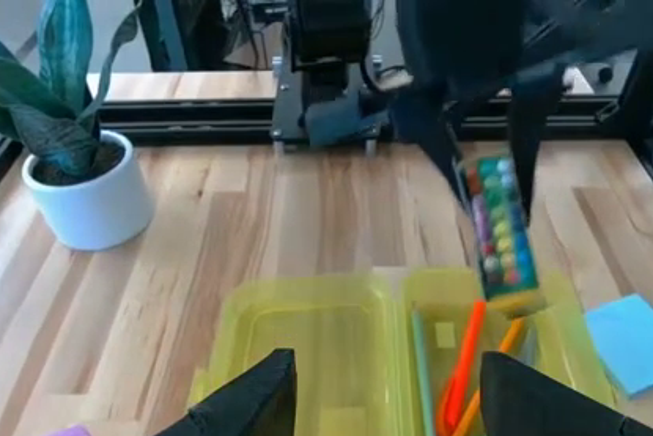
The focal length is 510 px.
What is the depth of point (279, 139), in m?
0.58
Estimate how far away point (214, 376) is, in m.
0.39
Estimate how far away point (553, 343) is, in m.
0.39
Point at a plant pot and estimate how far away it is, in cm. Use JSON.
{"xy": [98, 211], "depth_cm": 46.2}
